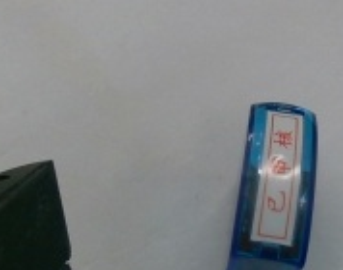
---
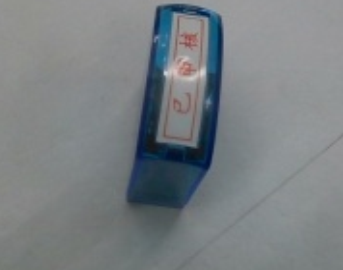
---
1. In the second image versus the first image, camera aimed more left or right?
right
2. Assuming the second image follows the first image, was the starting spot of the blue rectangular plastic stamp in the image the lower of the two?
yes
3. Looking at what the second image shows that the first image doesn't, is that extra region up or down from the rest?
down
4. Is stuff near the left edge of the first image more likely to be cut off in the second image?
yes
